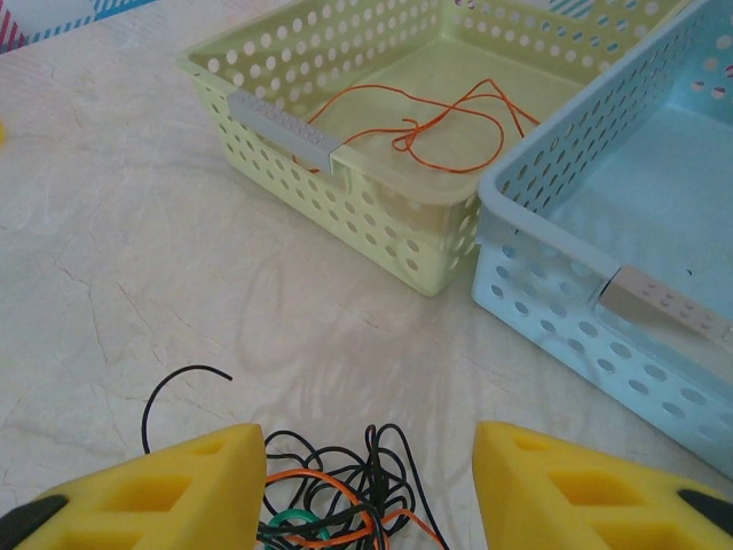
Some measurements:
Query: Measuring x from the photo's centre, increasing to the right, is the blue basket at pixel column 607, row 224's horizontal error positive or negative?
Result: positive
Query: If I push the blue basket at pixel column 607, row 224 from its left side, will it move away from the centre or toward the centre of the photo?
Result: away from the centre
